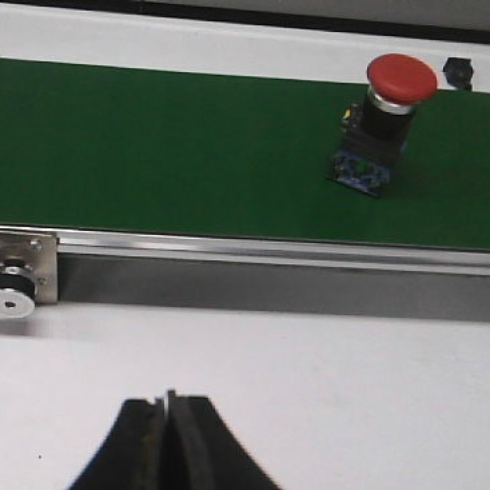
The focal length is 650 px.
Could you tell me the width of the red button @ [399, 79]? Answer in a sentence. The red button @ [399, 79] measures 3.7 cm across.
